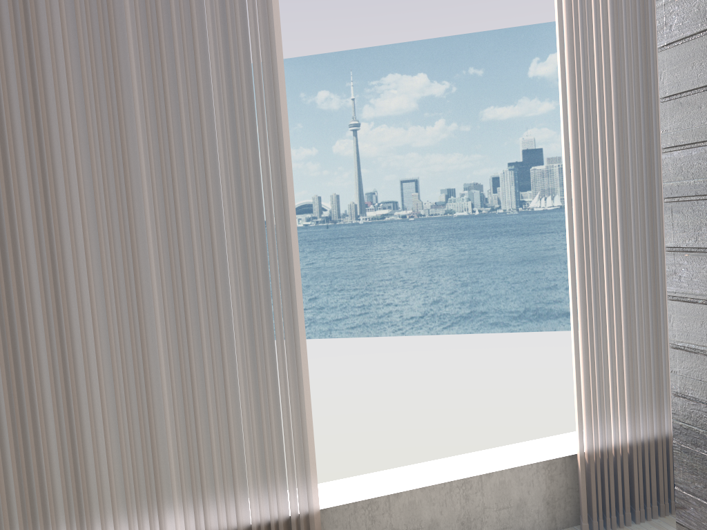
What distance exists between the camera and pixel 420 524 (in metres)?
2.00

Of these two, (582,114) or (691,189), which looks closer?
(691,189)

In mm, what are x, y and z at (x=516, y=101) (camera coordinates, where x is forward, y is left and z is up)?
(29379, -7802, 7835)

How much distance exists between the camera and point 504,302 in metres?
30.3

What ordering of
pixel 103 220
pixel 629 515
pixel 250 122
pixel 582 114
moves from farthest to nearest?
pixel 629 515
pixel 582 114
pixel 250 122
pixel 103 220

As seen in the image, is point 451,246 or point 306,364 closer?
point 306,364

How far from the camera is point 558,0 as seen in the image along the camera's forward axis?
198 cm

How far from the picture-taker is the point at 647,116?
2.10 metres

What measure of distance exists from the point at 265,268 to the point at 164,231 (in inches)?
11.6

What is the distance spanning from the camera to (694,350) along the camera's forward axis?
153cm

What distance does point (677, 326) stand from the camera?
1.56 metres

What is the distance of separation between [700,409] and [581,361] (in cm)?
60

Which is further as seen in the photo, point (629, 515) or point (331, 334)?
point (331, 334)

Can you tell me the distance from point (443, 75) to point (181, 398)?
3029cm

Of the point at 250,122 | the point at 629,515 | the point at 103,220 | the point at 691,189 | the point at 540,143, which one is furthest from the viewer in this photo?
the point at 540,143

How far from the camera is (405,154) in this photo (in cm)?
3072

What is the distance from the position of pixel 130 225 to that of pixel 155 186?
122mm

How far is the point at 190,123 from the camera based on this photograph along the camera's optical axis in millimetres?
1655

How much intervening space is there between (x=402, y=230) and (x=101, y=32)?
97.4 feet

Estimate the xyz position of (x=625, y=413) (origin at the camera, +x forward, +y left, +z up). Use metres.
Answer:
(2.13, -0.95, -0.52)

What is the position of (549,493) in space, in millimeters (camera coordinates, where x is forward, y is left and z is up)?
(2146, -686, -802)

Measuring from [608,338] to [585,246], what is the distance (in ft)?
1.12

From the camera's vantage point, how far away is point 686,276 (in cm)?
152
